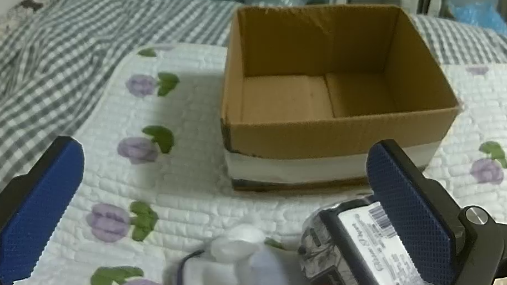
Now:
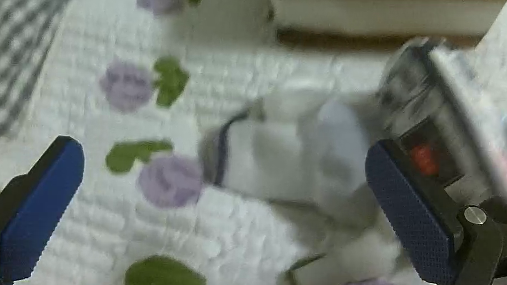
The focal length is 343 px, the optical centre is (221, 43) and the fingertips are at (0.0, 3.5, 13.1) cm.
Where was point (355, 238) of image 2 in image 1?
out of view
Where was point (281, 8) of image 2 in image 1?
[231, 167]
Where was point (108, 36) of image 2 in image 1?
[93, 180]
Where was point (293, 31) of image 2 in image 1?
[244, 183]
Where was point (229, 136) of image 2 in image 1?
[184, 269]
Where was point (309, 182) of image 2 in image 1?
out of view
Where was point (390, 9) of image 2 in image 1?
[326, 165]
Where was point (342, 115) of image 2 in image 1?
[268, 261]
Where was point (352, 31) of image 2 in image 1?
[294, 183]
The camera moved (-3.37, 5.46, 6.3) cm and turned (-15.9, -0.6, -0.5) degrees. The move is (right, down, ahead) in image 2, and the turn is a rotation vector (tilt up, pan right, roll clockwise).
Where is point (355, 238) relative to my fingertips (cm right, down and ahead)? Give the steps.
In image 1: out of view, so can't triangulate
Depth by eye ~ 18.0 cm
Right of the camera ~ 8.5 cm
Down from the camera ~ 12.4 cm
From the fingertips = (right, down, depth) - fingertips = (8.5, 12.4, 18.0) - (0.0, 3.5, 13.1) = (8.5, 8.9, 4.9) cm
Between the fingers? no
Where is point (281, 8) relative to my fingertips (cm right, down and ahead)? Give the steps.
In image 1: (231, 167)
Lens distortion: too large to triangulate
Depth by eye ~ 25.6 cm
Right of the camera = (x - centre x) * depth / focal length = (281 - 221) * 25.6 / 343 = 4.5 cm
Down from the camera = (y - centre y) * depth / focal length = (8 - 43) * 25.6 / 343 = -2.6 cm
From the fingertips = (right, down, depth) - fingertips = (4.5, -2.6, 25.6) - (0.0, 3.5, 13.1) = (4.5, -6.1, 12.5) cm
Between the fingers? no
